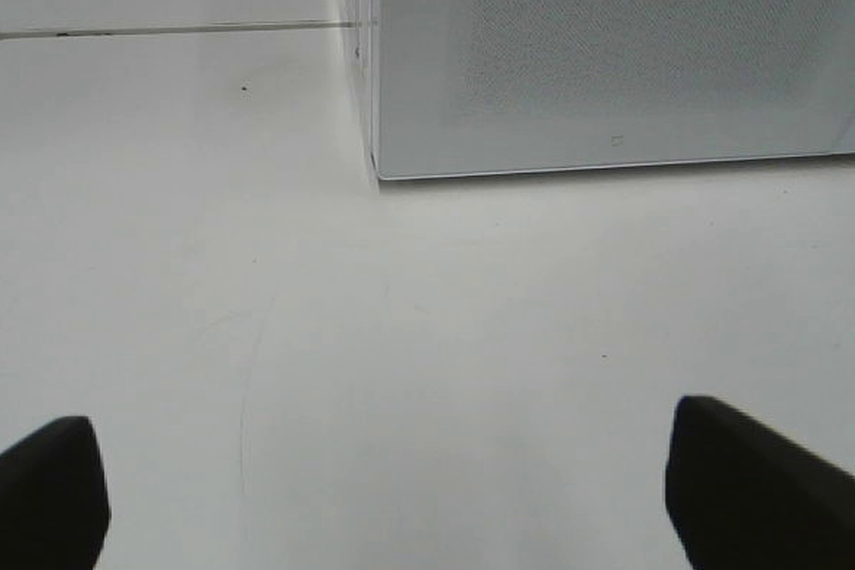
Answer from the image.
> How far ahead of the fingertips, along the gripper's axis, is the microwave at pixel (486, 79)?
Estimated 41.3 cm.
> In the camera on the hand, the microwave at pixel (486, 79) is how much up or down from the gripper center line?
Nudge it 4.0 cm up.
> Where does the microwave at pixel (486, 79) sit laterally compared with the fingertips?
That's 7.3 cm to the right.
